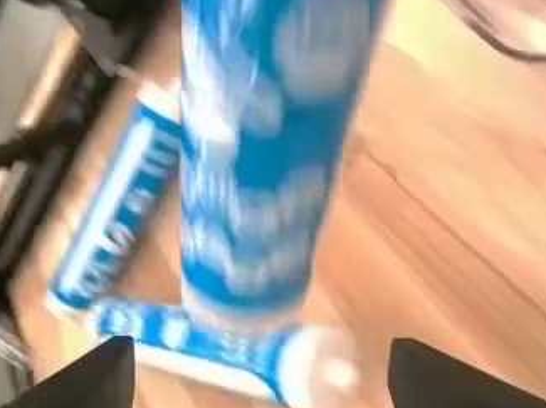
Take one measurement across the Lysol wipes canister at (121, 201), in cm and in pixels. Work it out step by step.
Actual size ≈ 4.8 cm
Opposite edges: (97, 190), (150, 215)
Apparent size = √((150 - 97)² + (215 - 190)²) = 59 px
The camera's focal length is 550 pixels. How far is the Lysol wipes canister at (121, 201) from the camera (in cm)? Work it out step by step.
Depth = focal length · actual size / apparent size = 550 · 4.8 / 59 = 44.7 cm
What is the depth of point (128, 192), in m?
0.438
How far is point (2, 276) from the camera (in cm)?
66.0
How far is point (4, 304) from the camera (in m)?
0.663
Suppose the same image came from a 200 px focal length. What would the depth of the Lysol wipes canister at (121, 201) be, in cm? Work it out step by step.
Depth = focal length · actual size / apparent size = 200 · 4.8 / 59 = 16.3 cm
